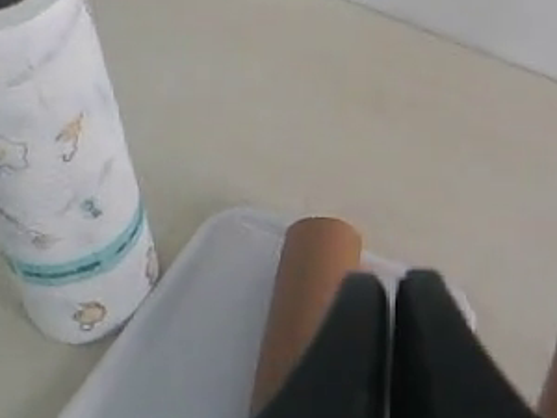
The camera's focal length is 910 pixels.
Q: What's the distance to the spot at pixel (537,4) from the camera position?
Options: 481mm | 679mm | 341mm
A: 679mm
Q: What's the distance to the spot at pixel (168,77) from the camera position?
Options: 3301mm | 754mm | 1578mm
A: 754mm
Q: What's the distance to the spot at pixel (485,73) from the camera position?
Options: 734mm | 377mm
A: 734mm
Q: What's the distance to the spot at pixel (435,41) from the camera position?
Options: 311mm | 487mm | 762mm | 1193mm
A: 762mm
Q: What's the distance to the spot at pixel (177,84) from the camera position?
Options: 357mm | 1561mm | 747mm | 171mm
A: 747mm
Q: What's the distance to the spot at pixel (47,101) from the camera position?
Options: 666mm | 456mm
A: 456mm
